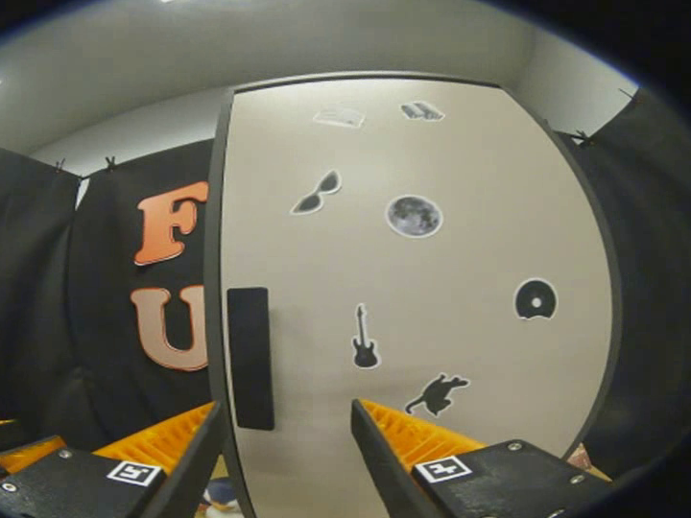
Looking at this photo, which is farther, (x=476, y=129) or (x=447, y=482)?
(x=476, y=129)

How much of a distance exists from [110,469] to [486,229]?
0.245 metres

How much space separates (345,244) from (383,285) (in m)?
0.039

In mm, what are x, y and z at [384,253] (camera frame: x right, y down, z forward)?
(26, -4, 203)

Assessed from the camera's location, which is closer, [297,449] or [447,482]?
[447,482]

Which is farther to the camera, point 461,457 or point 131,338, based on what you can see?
point 131,338

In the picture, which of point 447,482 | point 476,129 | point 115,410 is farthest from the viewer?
point 115,410

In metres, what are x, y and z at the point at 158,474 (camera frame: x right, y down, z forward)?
(-0.046, 0.064, 0.049)

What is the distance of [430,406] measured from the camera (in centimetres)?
17.2

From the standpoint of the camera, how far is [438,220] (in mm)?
208

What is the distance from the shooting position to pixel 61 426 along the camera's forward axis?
0.285m

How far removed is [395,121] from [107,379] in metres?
0.684

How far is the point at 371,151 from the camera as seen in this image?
8.54 inches

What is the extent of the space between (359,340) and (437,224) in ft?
0.338

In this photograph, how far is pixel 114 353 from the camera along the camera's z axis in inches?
17.89

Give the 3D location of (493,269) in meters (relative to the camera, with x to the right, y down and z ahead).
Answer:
(0.105, 0.005, 0.199)

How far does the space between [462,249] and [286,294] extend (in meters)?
0.126

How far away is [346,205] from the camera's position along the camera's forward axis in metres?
0.208

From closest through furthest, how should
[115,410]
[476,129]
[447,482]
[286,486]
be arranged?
[447,482], [286,486], [476,129], [115,410]

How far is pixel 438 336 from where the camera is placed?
18.8 centimetres

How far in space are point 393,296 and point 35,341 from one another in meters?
0.610

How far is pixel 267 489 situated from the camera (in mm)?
152

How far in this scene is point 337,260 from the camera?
0.658 feet
